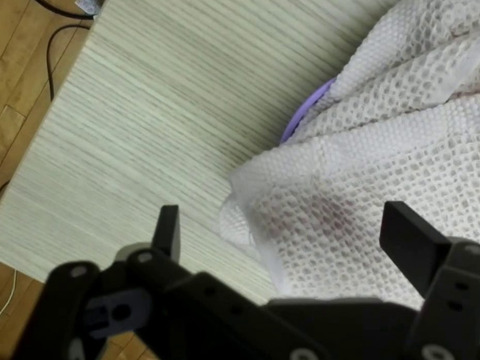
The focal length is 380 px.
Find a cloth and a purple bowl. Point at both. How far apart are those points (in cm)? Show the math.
Cloth: pixel (415, 134), depth ~ 18.5 cm
Purple bowl: pixel (317, 94), depth ~ 19.8 cm
Offset across the image ~ 5.0 cm
Depth offset = 19.8 - 18.5 = 1.3 cm
Total distance = sqrt(offset across the image**2 + depth offset**2) = sqrt(5.0**2 + 1.3**2) = 5.2 cm
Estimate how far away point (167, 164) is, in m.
0.240
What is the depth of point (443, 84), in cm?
17.3
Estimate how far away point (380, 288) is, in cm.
17.8
